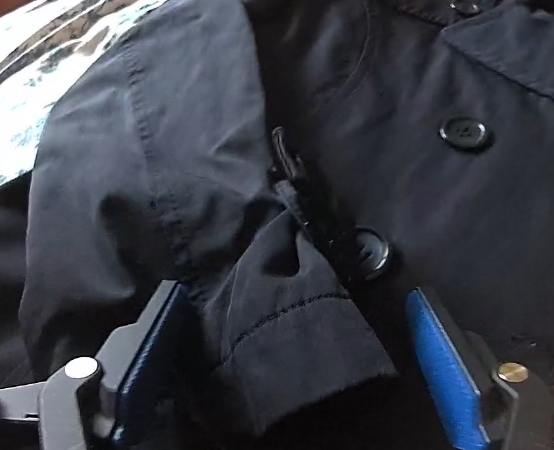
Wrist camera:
Identify the one closer to the camera: the chest seen at x=395, y=66 or the surface at x=485, y=250.
The surface at x=485, y=250
What's the camera's distance to the cuff seen at x=301, y=339?
10.0 cm
What's the z-distance of the surface at x=503, y=167 from the camera?
15.6 cm
What's the distance to the surface at x=204, y=116 from the camera position?
18.0 cm
